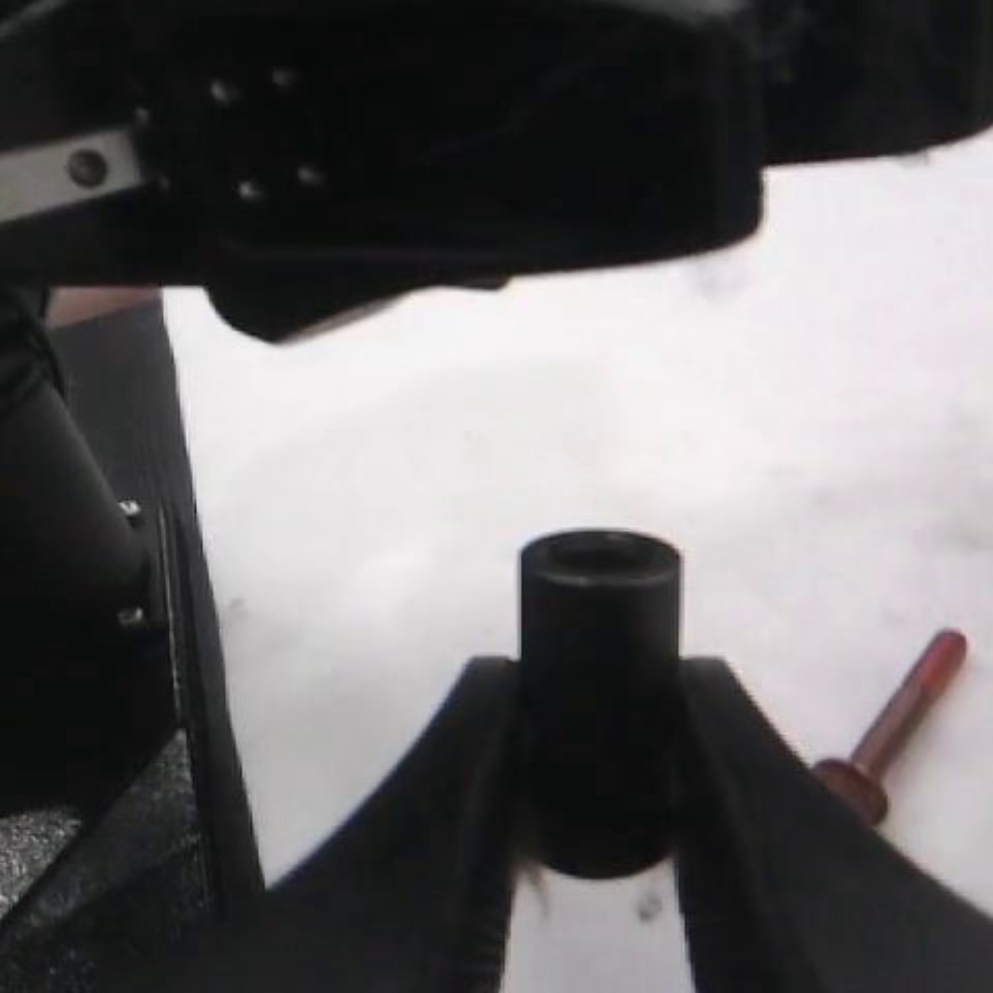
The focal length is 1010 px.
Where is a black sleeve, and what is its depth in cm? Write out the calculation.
Position in the image: (598, 598)
Opposite edges: (596, 878), (601, 530)
Apparent size = sqrt((601 - 596)**2 + (878 - 530)**2) = 348 px
Physical size ~ 3.6 cm
Distance = focal length * physical size / apparent size = 1010 * 3.6 / 348 = 10.4 cm
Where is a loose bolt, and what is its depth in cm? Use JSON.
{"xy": [890, 725], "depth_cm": 26.6}
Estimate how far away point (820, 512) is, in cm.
35.5
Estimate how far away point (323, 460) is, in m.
0.439
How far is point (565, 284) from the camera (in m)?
0.546
